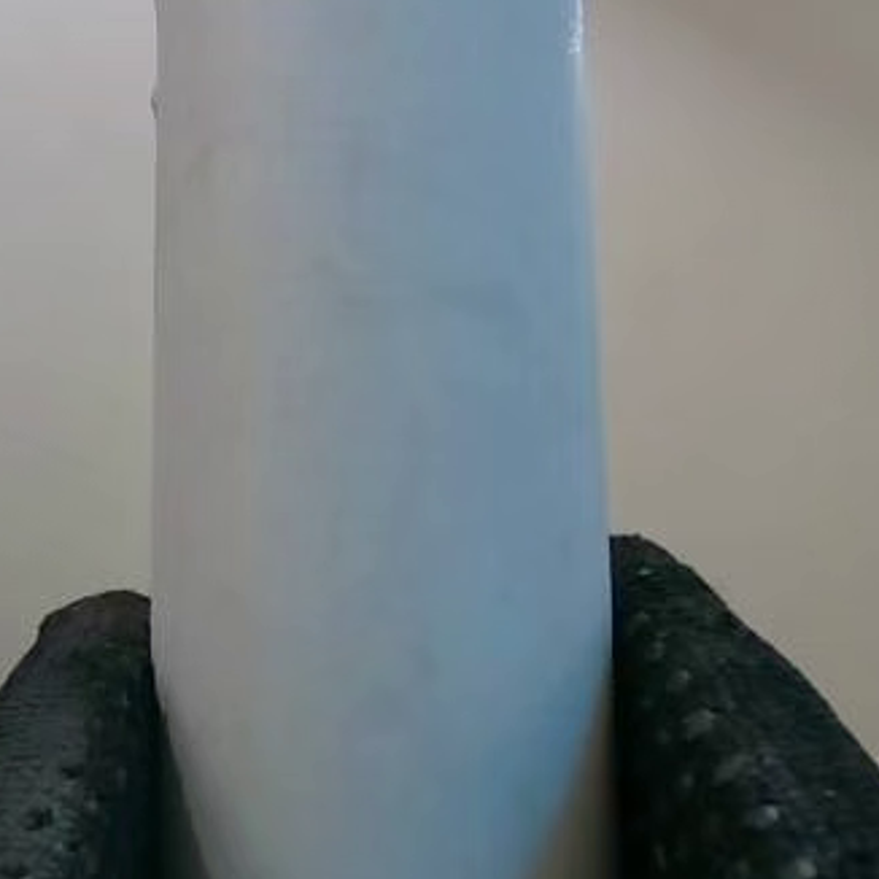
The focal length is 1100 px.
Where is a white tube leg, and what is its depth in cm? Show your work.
Position in the image: (381, 527)
Edge pixels: (154, 530), (604, 525)
Size in pixels = √((604 - 154)² + (530 - 525)²) = 450 px
Actual size ≈ 3.3 cm
Distance = focal length × actual size / size in pixels = 1100 × 3.3 / 450 = 8.1 cm
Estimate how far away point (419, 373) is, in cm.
7.5
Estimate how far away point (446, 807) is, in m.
0.071
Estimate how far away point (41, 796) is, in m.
0.064
